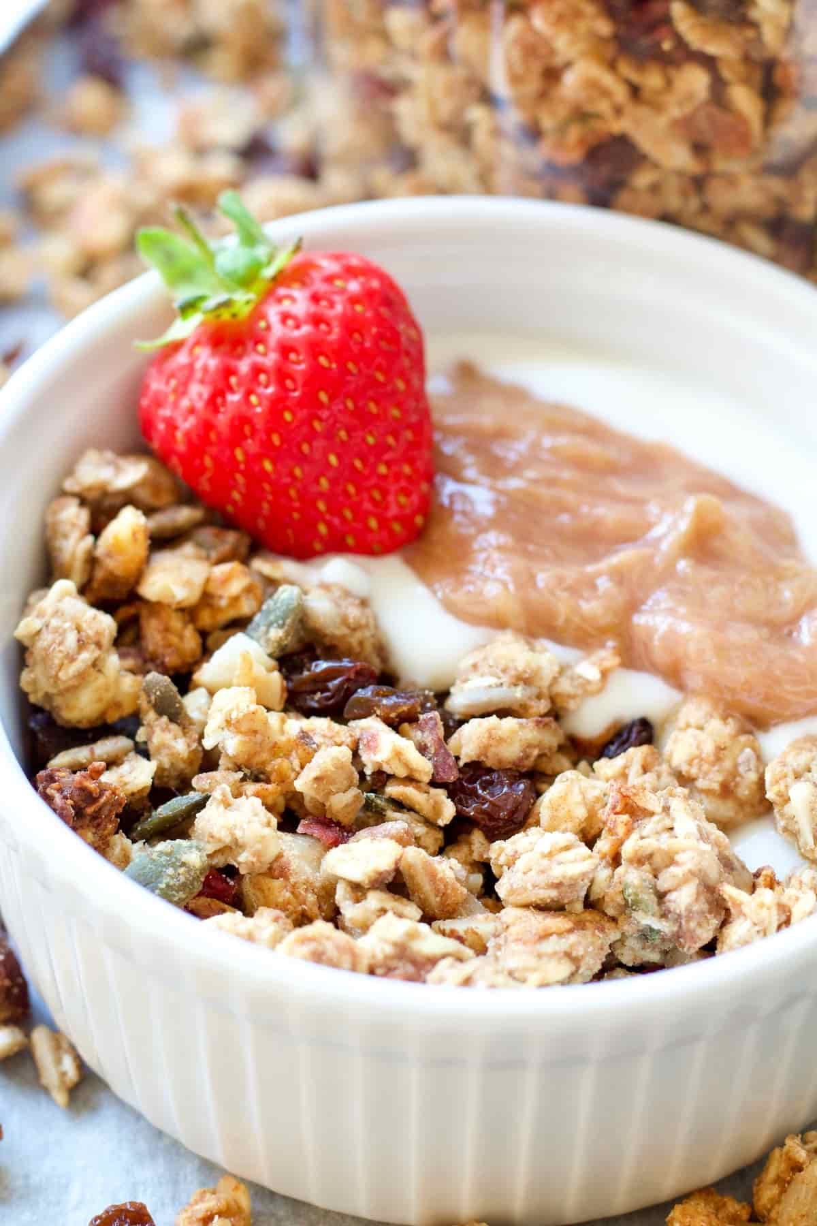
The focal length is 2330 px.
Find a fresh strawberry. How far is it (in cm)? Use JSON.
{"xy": [291, 391], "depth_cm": 25.9}
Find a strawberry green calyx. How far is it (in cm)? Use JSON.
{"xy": [212, 268], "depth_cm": 26.5}
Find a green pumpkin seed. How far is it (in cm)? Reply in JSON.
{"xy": [170, 870], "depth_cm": 23.4}
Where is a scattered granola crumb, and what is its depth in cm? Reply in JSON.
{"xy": [55, 1063], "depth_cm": 25.4}
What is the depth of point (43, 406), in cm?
26.7
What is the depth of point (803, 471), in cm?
28.3
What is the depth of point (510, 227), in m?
0.293
